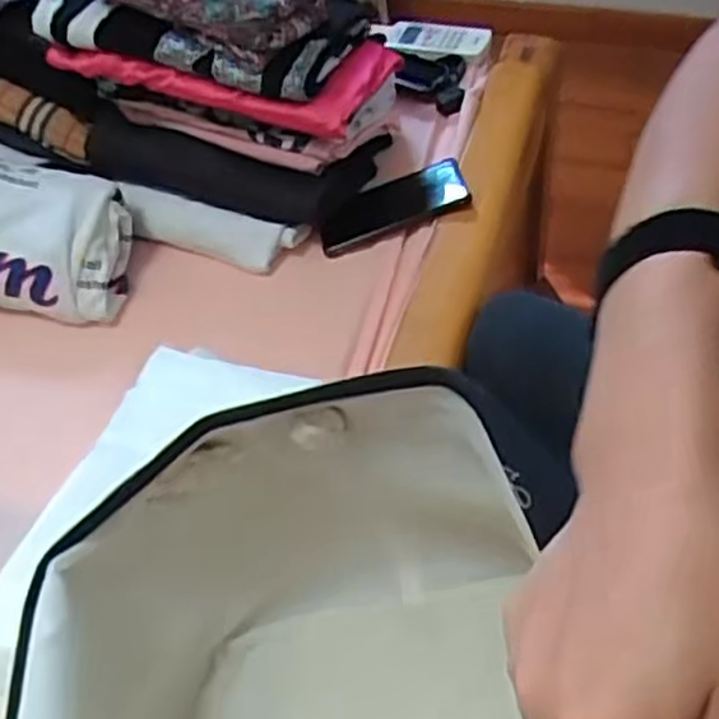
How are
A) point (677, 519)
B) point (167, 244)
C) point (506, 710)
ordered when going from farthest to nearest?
point (167, 244) → point (506, 710) → point (677, 519)

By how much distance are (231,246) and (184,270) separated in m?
0.06

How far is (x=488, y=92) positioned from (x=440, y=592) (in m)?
0.63

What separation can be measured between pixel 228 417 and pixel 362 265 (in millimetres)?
441

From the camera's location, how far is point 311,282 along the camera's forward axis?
87.9cm

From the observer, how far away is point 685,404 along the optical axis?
0.28 m

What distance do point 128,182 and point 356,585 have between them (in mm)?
523

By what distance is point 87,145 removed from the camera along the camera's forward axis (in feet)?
2.92

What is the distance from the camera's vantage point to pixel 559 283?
1.46 meters

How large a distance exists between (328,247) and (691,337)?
0.62 meters

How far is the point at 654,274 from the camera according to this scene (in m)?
0.31

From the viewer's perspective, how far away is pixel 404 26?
105.5 centimetres

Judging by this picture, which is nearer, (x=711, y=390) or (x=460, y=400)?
(x=711, y=390)

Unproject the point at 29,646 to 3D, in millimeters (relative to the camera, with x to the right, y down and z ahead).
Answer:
(-188, 164, 500)

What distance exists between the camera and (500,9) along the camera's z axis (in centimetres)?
182.1

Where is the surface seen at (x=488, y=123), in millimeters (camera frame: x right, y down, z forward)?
(154, -281, 976)

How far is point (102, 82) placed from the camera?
847mm

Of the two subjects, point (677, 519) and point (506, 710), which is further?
point (506, 710)

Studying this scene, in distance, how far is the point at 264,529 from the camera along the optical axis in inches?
22.71

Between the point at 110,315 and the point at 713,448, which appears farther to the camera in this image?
the point at 110,315

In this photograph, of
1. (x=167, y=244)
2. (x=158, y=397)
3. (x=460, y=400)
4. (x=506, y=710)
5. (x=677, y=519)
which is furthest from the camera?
(x=167, y=244)

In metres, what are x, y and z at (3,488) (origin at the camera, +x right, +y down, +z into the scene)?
(-0.314, 0.113, 0.764)

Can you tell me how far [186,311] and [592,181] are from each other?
1.05 meters
